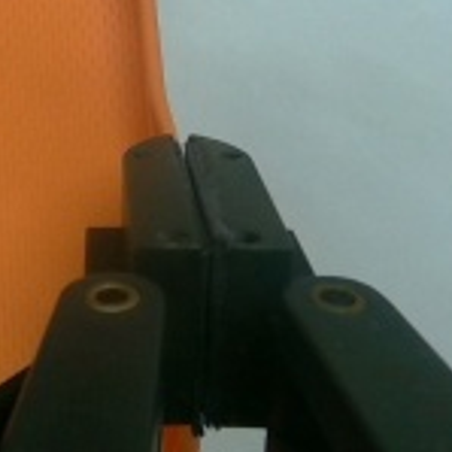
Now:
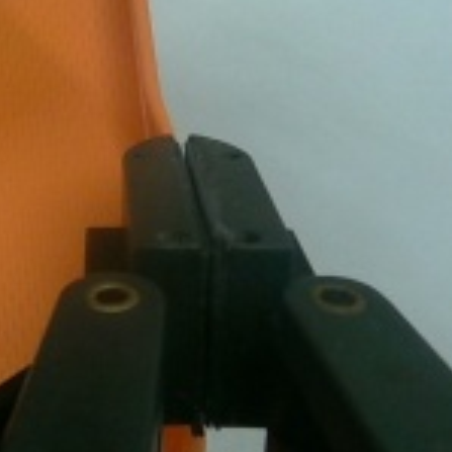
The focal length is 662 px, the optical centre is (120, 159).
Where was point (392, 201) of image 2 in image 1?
[257, 110]
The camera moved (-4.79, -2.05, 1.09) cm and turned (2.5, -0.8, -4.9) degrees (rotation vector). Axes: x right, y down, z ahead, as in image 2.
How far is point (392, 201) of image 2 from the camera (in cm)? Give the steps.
Same point in image 1: (257, 110)
Lens distortion: small
With the camera's turn undone = (257, 110) rotated by (-2.5, 0.8, 4.9) degrees = (269, 151)
Parallax in x = 269 - 392 = -123 px
Pixels from centre = 269 - 120 = 149 px
Depth = (focal length * move right - pixels from centre * move ahead) / parallax = (662 * (-4.79) - 149 * 1.09) / (-123) = (-3170.98 - 162.41) / (-123) = -3333.39 / (-123) = 27.1 cm
